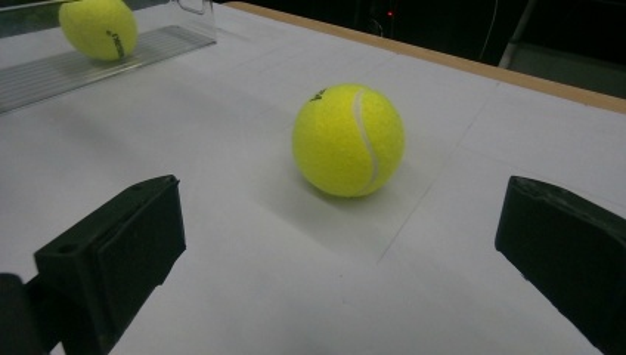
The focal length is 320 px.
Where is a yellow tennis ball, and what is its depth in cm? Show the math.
Location: (347, 141)
Edge pixels: (293, 141), (405, 141)
Apparent size = 405 - 293 = 112 px
True size ~ 6.2 cm
Distance from the camera = focal length * true size / apparent size = 320 * 6.2 / 112 = 17.7 cm
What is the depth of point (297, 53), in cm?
37.7
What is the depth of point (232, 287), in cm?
15.4
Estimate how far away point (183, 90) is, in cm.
29.8
